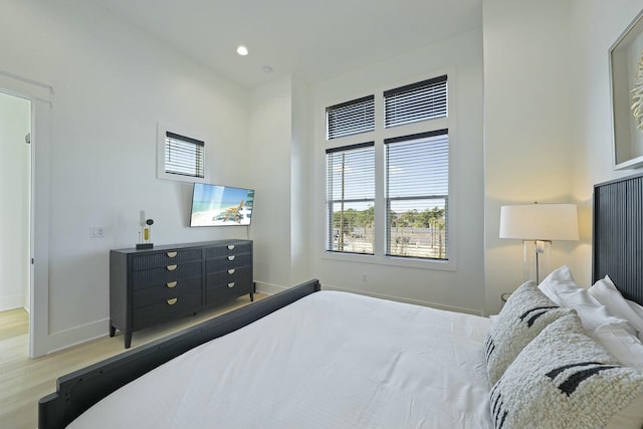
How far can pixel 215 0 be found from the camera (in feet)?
9.04

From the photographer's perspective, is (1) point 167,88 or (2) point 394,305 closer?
(2) point 394,305

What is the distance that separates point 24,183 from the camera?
3.48 m

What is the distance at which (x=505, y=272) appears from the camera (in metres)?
2.52

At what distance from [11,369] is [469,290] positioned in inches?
172

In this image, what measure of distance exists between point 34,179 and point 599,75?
4.45m

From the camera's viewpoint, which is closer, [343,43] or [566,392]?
[566,392]

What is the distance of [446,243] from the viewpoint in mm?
3383

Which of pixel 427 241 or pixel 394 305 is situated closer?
pixel 394 305

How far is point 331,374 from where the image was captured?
3.50ft

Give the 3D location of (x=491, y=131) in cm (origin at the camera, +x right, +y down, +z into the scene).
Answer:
(163, -80, 259)

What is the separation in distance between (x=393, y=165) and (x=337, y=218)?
46.5 inches

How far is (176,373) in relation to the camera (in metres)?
1.03

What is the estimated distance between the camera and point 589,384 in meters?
0.61

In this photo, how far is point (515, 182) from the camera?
2488 millimetres

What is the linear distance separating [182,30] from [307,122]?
6.52 feet

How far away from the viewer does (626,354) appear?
2.64ft

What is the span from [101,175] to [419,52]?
13.2 feet

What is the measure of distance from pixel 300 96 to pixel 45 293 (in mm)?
3836

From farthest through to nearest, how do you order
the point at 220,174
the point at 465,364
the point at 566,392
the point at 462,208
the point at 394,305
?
the point at 220,174, the point at 462,208, the point at 394,305, the point at 465,364, the point at 566,392

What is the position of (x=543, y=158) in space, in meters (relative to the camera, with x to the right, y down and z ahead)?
(1.95, -0.50, 2.38)

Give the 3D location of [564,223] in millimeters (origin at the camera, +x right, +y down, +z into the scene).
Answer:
(1704, 64, 1897)

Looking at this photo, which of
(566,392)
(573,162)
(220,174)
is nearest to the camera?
(566,392)
